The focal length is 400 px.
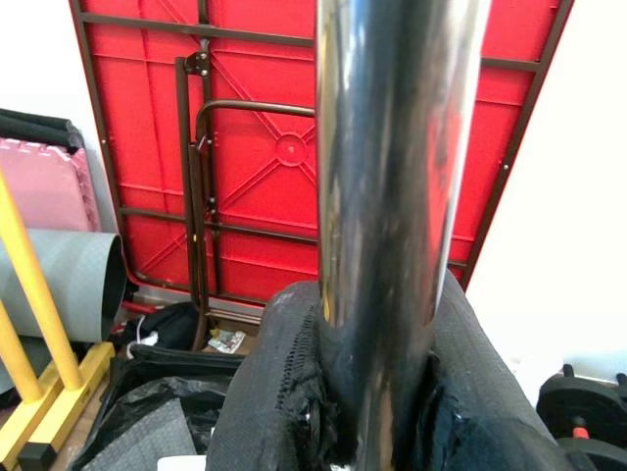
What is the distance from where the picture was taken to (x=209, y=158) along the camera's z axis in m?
0.82

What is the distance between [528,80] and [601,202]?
1.115 ft

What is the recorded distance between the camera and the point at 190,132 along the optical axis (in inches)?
30.42

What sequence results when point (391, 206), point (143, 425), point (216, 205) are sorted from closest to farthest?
1. point (391, 206)
2. point (143, 425)
3. point (216, 205)

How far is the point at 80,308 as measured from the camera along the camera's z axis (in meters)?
0.87

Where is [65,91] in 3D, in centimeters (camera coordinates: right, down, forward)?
(-56.3, -31.3, 89.1)

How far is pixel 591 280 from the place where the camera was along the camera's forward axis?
0.92 meters

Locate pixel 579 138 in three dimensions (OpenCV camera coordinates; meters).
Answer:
(0.516, -0.180, 0.775)

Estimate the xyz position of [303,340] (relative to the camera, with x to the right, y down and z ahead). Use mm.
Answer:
(-2, 18, 66)

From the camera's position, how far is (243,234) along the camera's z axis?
36.45 inches

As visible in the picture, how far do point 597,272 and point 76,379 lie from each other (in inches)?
48.60

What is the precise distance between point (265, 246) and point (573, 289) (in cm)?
73.5

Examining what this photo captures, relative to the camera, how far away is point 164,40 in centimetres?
74.5

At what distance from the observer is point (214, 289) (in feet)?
3.33

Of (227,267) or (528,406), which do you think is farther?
(227,267)

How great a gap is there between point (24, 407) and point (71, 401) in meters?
0.09

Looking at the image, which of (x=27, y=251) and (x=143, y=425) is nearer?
(x=143, y=425)

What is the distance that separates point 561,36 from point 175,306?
1.08 m

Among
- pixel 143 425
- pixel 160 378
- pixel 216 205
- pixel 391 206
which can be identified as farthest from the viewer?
pixel 216 205

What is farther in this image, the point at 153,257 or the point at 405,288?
the point at 153,257

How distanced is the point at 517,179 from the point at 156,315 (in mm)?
973

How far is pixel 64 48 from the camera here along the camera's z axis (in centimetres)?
84.3

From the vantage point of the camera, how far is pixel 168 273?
103.2cm
